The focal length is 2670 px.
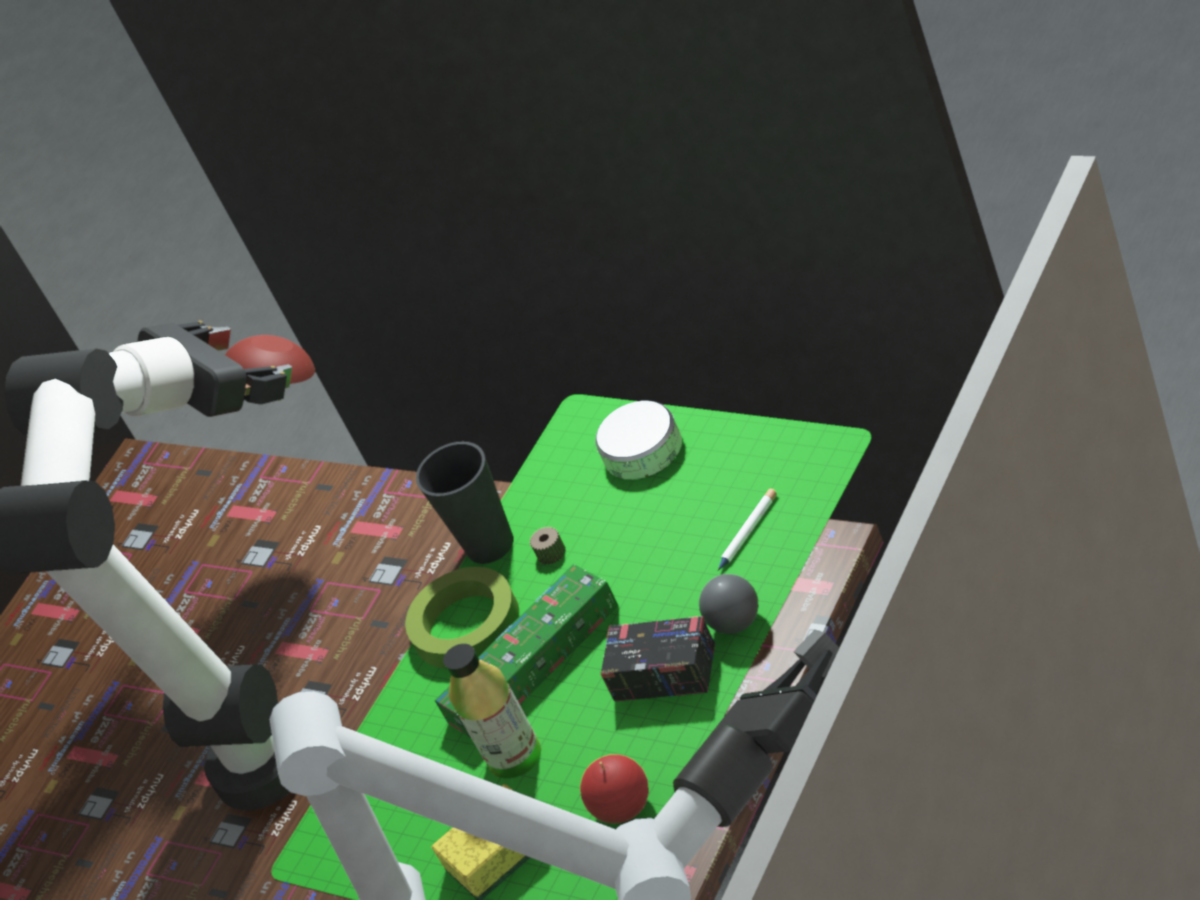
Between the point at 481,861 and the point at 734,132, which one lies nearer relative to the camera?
the point at 481,861

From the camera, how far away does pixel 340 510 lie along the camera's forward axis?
2.835 m

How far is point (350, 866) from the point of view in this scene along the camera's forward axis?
222.4 cm

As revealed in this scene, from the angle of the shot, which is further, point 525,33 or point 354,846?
point 525,33

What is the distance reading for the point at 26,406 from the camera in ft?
8.106

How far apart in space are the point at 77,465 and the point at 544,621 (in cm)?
48.5

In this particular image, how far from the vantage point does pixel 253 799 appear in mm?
2551

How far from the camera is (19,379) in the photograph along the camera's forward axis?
2475 millimetres

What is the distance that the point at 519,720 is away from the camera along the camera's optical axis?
2.456 meters

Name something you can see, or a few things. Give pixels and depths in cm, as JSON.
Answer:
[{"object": "box", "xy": [658, 659], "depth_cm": 247.1}]

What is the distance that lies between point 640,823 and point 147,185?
3.300 metres

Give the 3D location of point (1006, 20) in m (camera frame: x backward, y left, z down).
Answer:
(-4.646, -0.708, -0.748)

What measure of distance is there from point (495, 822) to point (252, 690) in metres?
0.476

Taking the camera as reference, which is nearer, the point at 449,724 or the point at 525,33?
the point at 449,724

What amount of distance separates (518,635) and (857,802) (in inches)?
30.78

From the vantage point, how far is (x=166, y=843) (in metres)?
2.575

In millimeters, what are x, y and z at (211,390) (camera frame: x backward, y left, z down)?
(-2547, 371, -57)

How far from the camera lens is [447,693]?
2.538m
